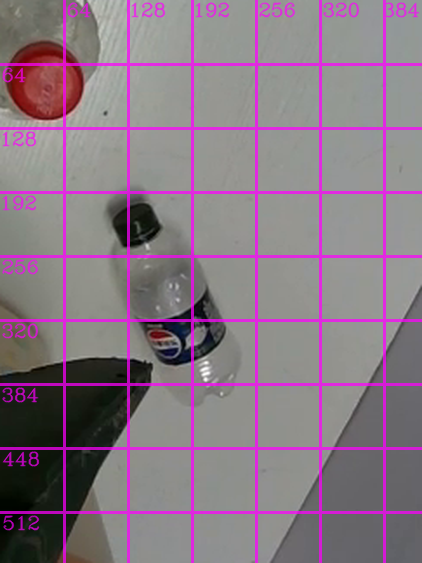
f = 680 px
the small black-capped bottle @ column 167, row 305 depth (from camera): 47 cm
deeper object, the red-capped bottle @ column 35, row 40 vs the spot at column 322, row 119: the spot at column 322, row 119
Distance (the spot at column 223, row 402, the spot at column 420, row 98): 30 cm
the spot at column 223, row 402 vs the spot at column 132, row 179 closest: the spot at column 132, row 179
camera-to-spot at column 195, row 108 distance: 45 cm
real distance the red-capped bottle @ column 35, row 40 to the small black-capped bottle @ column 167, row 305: 24 cm
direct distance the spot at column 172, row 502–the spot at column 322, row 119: 38 cm
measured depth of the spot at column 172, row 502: 66 cm
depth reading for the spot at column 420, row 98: 51 cm
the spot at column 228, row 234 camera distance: 52 cm
